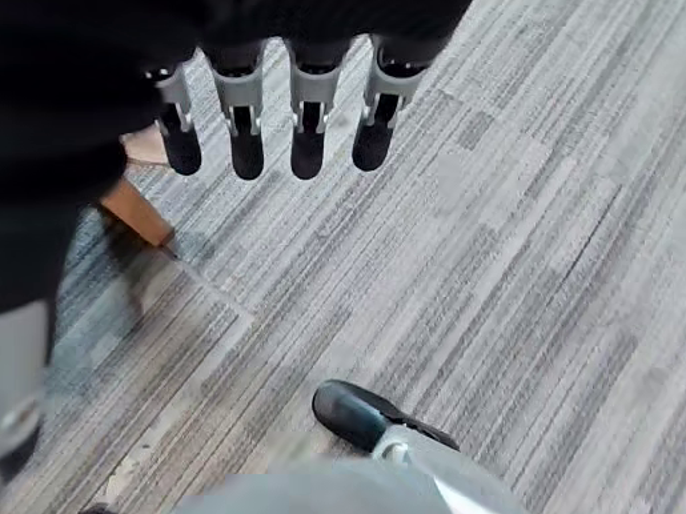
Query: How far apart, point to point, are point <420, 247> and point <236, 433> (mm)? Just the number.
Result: 391
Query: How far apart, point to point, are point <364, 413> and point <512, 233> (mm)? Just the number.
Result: 373
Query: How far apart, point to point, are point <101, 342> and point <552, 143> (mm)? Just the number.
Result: 791
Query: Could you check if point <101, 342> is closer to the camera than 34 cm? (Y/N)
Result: N
